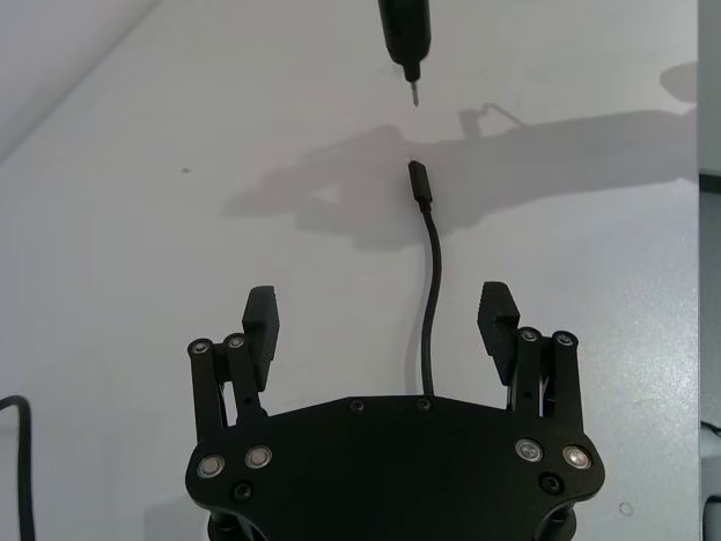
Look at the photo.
Are the camera and the point at [326, 134] separated by more than 14 centimeters? Yes or no?
=> Yes
Estimate, in the real 3D scene, the distance from the point at [326, 134] to the point at [712, 274]. Use cm.
=> 132.5
If I'm looking through this camera, how far away is the point at [336, 354]? Use cm.
=> 25.0
